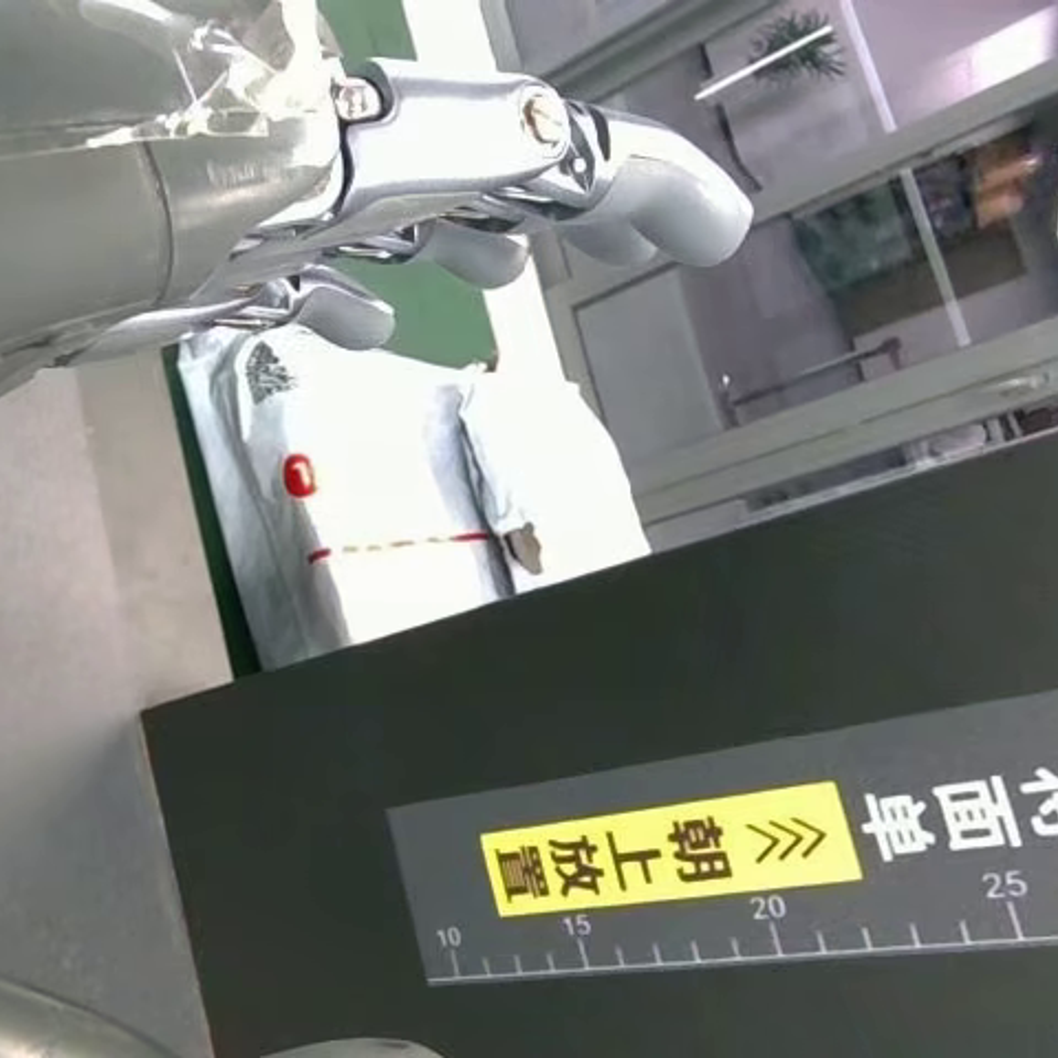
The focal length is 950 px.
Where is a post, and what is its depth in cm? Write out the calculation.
Position in the image: (860, 770)
Edge pixels: (884, 721), (899, 952)
Apparent span = sqrt((899 - 884)^2 + (952 - 721)^2) = 231 px
Real span ≈ 4.6 cm
Depth = focal length * real span / apparent span = 950 * 4.6 / 231 = 18.9 cm
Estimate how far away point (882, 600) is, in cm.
18.8
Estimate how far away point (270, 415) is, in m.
0.391
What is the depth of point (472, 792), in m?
0.237
